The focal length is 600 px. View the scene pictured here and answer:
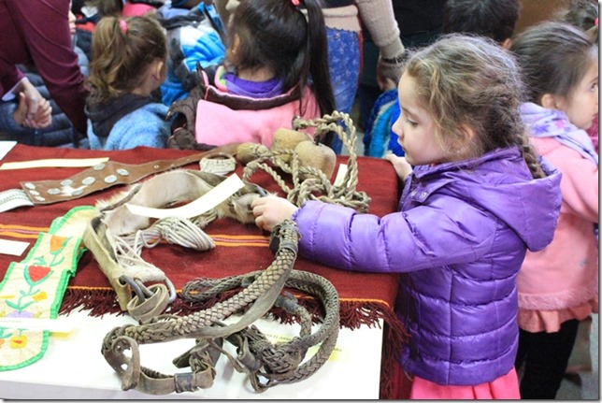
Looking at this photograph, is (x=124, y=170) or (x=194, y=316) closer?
(x=194, y=316)

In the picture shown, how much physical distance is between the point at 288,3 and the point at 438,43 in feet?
2.00

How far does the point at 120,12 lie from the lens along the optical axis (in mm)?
2332

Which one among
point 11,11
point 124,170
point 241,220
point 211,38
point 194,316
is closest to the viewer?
point 194,316

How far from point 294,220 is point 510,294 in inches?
16.6

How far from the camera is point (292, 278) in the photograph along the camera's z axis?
924mm

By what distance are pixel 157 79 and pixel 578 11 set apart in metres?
1.23

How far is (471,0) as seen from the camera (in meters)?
1.79

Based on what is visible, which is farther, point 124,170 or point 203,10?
point 203,10

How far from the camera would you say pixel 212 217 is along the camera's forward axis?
112cm

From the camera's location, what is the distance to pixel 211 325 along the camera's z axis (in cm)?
77

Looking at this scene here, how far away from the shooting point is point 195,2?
237cm

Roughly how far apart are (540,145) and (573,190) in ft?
0.38

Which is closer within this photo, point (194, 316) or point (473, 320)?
point (194, 316)

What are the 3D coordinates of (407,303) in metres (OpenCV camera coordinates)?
(0.19, 0.19, 1.10)

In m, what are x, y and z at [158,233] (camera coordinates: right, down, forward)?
(-0.25, 0.05, 1.04)

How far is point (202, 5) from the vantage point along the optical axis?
7.39ft

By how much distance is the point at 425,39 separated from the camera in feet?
7.35

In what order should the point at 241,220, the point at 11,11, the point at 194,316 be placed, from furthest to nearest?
the point at 11,11
the point at 241,220
the point at 194,316

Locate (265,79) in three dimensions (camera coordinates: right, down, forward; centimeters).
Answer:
(-9, -32, 155)

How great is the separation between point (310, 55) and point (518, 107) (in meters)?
0.67

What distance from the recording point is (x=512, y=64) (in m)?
1.02

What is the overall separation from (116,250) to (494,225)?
602mm
